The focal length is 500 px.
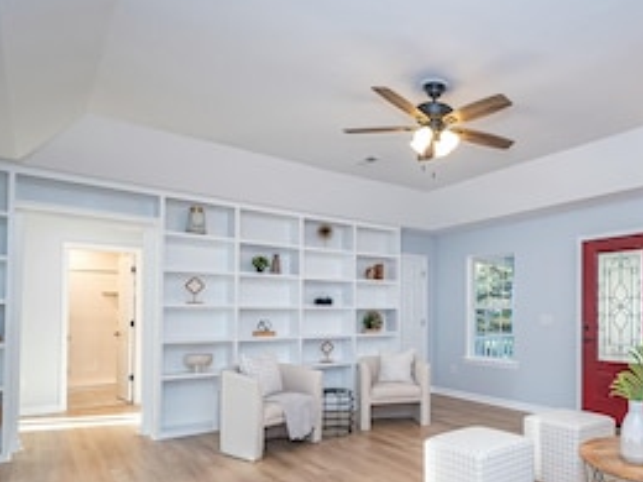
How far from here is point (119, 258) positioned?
8136mm

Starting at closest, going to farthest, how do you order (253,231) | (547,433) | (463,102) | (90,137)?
1. (547,433)
2. (463,102)
3. (90,137)
4. (253,231)

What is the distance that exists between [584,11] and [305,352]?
4.56 m

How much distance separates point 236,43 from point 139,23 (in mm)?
496

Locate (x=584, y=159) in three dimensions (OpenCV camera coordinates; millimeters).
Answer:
(2580, -790, 4513)

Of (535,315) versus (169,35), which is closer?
(169,35)

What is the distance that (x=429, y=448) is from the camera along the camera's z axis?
2703 millimetres

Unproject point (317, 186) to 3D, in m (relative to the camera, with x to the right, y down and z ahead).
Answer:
(0.08, -0.56, 5.96)

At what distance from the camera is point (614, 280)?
459cm

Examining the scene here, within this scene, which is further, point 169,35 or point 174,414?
point 174,414

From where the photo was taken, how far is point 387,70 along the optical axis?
11.4 ft

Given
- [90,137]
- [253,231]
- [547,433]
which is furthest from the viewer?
[253,231]

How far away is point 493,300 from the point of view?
6196 mm

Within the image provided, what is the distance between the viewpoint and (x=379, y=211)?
6.35m

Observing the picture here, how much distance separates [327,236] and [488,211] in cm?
193

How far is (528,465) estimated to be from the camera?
249 cm

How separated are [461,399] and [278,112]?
423cm

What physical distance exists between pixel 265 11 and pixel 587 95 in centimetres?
226

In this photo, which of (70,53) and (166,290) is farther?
(166,290)

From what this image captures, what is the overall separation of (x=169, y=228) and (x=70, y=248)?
2.16 meters

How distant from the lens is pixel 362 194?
6.24 m

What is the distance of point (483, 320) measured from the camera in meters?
6.31

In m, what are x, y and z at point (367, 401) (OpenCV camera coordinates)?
(0.51, 1.61, 4.87)
